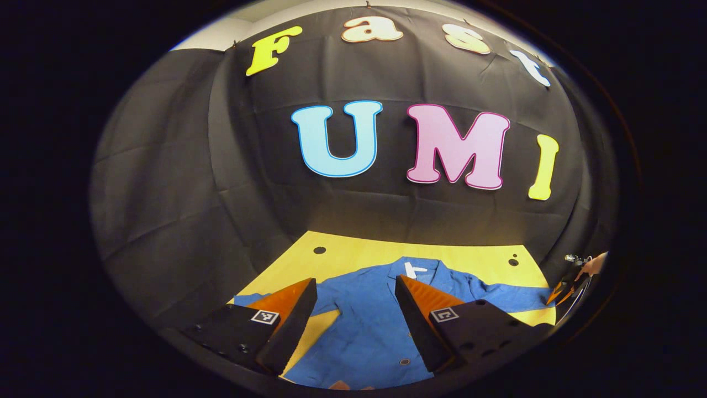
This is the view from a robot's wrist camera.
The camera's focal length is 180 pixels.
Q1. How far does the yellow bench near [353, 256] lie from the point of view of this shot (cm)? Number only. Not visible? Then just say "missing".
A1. 68.9

